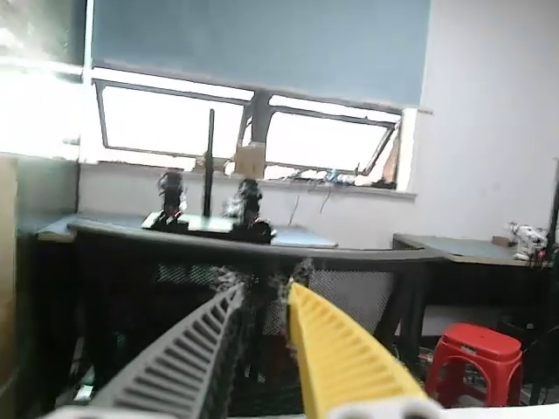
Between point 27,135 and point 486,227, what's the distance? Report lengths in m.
2.64

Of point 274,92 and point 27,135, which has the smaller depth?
point 27,135

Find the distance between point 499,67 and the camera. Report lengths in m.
2.58

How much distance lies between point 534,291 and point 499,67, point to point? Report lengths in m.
1.45

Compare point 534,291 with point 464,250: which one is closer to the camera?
point 464,250

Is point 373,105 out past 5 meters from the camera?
No.

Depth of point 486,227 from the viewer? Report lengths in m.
2.66

